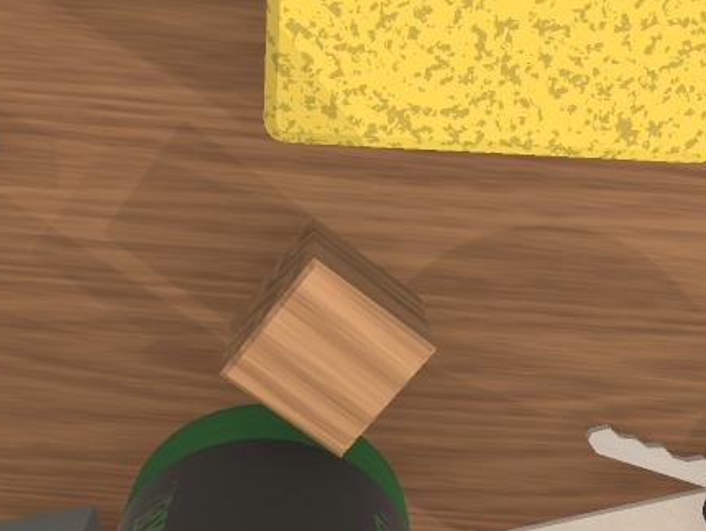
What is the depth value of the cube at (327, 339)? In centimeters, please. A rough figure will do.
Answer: 16 centimeters
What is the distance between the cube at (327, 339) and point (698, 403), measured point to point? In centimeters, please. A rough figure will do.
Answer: 9 centimeters
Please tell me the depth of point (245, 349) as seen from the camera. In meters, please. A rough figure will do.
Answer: 0.16 meters
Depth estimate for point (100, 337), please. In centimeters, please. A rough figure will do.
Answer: 19 centimeters
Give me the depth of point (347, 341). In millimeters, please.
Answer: 161 millimeters
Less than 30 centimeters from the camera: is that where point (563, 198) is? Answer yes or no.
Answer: Yes
